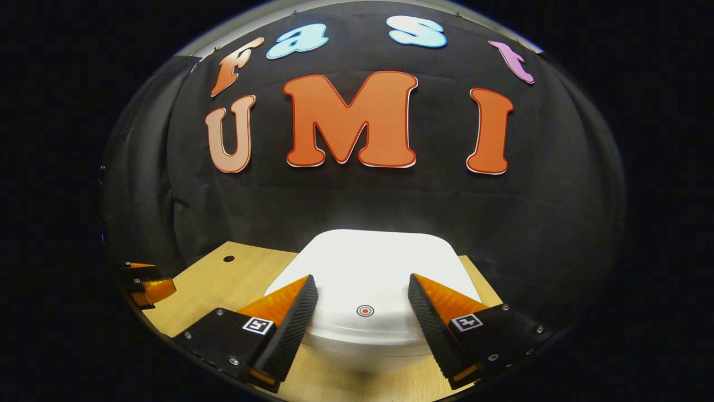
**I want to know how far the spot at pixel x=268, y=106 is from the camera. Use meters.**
0.388 meters

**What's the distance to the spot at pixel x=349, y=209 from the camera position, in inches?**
20.3 inches

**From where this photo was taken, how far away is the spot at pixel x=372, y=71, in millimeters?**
321 millimeters

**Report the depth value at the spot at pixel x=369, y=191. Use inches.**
18.9 inches

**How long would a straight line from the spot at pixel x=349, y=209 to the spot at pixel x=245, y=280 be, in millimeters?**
499 millimeters

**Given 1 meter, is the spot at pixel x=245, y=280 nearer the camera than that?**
Yes

